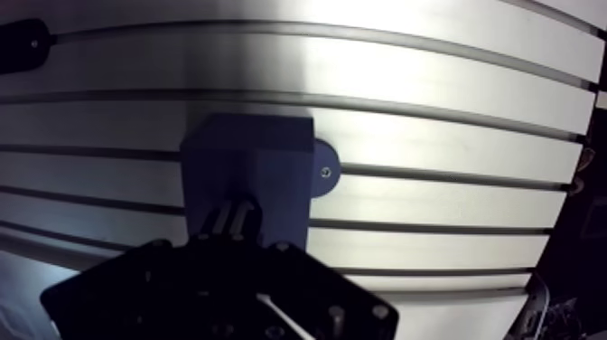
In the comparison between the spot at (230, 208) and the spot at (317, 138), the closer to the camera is the spot at (230, 208).
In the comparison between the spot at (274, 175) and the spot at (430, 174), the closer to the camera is the spot at (274, 175).
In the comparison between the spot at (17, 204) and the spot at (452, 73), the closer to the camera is the spot at (452, 73).
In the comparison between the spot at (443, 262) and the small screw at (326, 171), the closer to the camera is the small screw at (326, 171).
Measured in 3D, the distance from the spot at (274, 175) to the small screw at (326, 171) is 7.4 cm.
